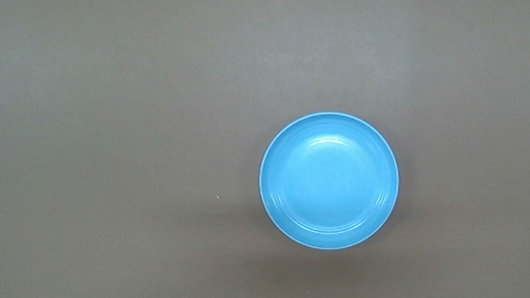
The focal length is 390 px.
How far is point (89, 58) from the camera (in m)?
0.555
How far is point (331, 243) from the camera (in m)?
0.574
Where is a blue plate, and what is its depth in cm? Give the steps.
Pixel: (329, 179)
Opposite edges: (280, 132), (377, 229)
Span in pixels = sqrt((377 - 280)**2 + (229 - 132)**2) = 137 px
True span ~ 19.7 cm
Distance from the camera = focal length * true span / span in pixels = 390 * 19.7 / 137 = 56.1 cm
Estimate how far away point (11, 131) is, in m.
0.573
